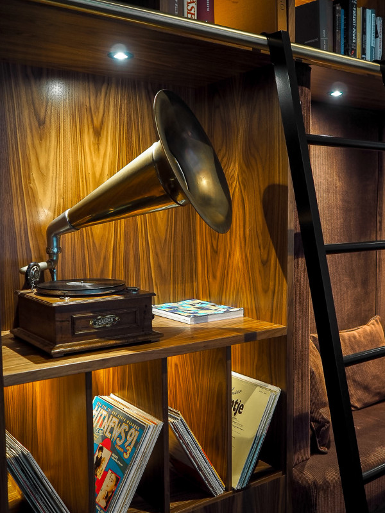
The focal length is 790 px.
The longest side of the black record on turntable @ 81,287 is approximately 0.27 metres.
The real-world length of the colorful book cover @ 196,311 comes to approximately 0.31 metres.
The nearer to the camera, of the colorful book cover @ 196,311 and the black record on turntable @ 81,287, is the black record on turntable.
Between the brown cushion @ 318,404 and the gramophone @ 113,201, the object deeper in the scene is the brown cushion.
